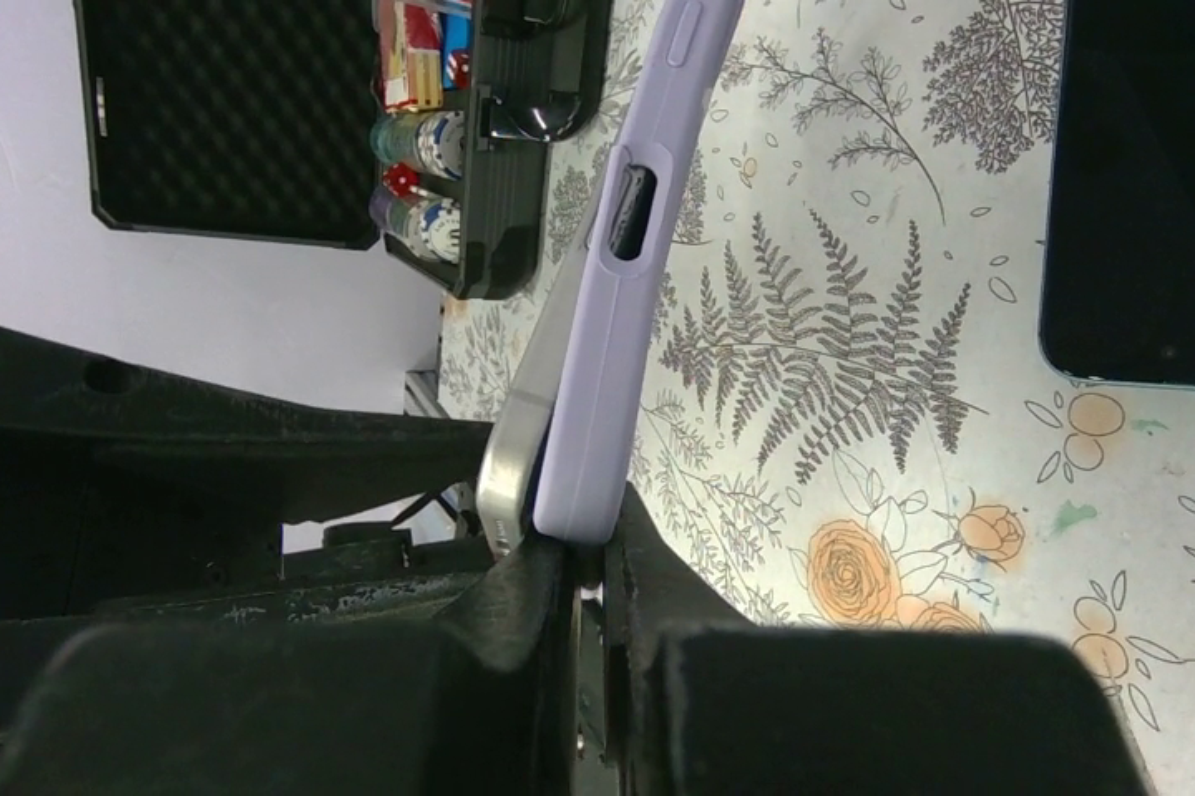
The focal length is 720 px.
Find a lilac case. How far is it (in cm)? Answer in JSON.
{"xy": [606, 357], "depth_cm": 11.0}
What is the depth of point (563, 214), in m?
0.423
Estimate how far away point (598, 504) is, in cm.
10.6
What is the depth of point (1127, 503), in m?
0.172
